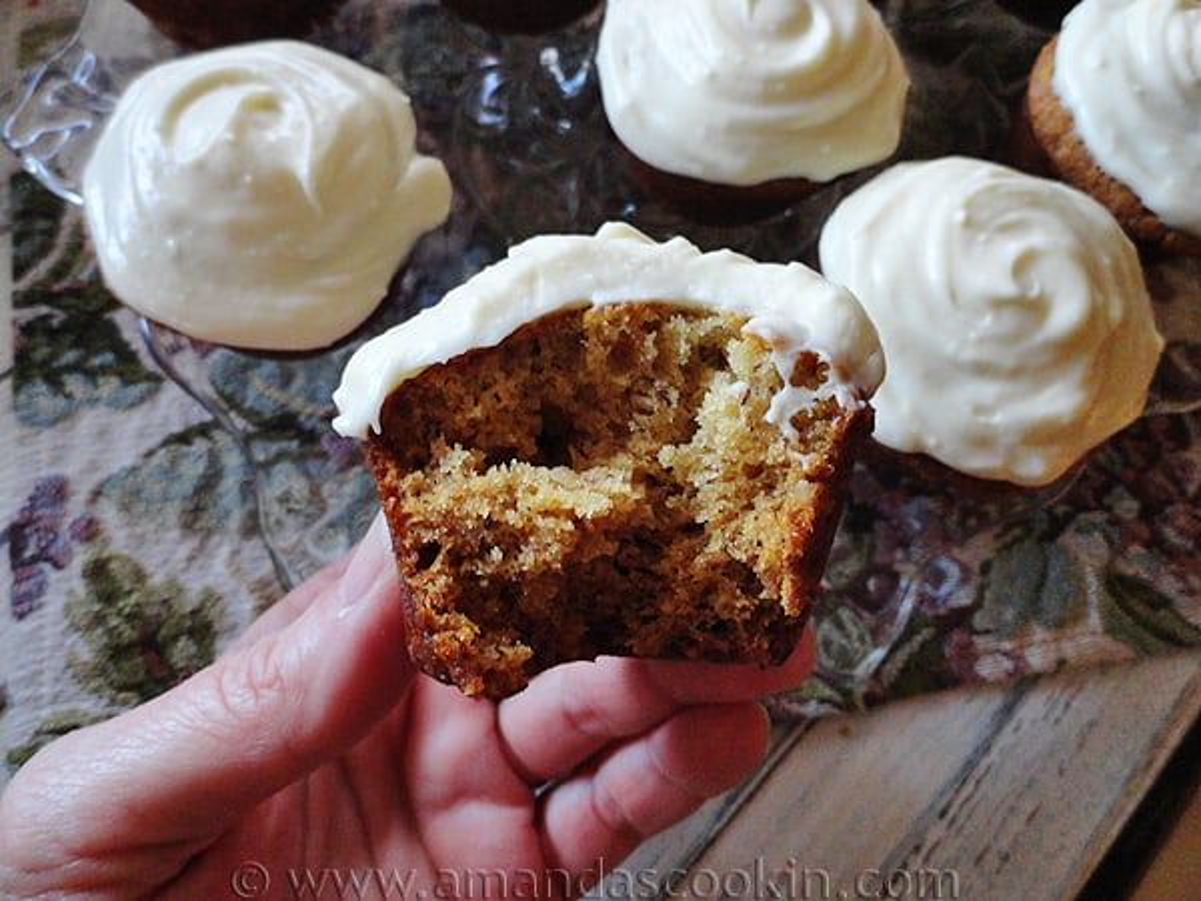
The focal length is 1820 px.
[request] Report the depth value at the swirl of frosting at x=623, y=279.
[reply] 23.4 cm
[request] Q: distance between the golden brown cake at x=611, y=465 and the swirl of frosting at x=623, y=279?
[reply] 2.4 cm
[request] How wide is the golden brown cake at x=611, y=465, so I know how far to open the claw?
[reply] 6.6 cm
